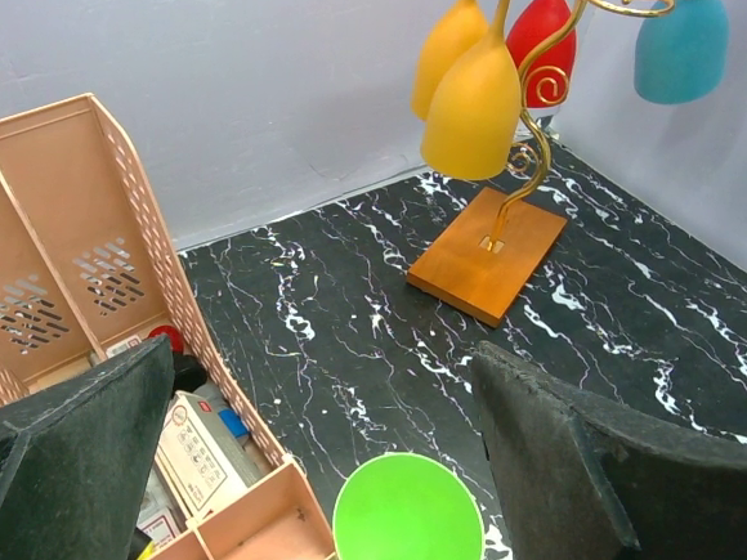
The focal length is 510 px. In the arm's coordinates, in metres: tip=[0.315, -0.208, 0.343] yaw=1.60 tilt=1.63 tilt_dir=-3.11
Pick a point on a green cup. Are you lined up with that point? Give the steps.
Green cup: at (407, 525)
Going straight down, the gripper lands: below the image
Error right in the image ≈ 0.059 m
Error up in the image ≈ 0.026 m
Image right, in the arm's axes = (cos(yaw), sin(yaw)) = (cos(1.60), sin(1.60)) = (-0.029, 1.000)
Image up, in the arm's axes = (-sin(yaw), cos(yaw)) = (-1.000, -0.029)
Move = error right · image right + error up · image up = 0.059 · (-0.029, 1.000) + 0.026 · (-1.000, -0.029) = (-0.028, 0.058) m
New position = tip + move = (0.315, -0.208) + (-0.028, 0.058) = (0.287, -0.150) m
Length of the move = √((-0.028)² + 0.058²) = 0.064 m
Lined up (within 0.02 m)? 0.064 ≥ 0.02, so no
